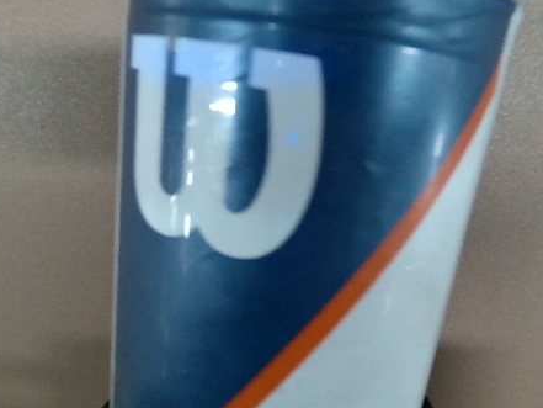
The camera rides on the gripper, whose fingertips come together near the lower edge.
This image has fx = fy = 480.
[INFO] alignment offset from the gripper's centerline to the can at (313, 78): Right 12 mm; up 94 mm.
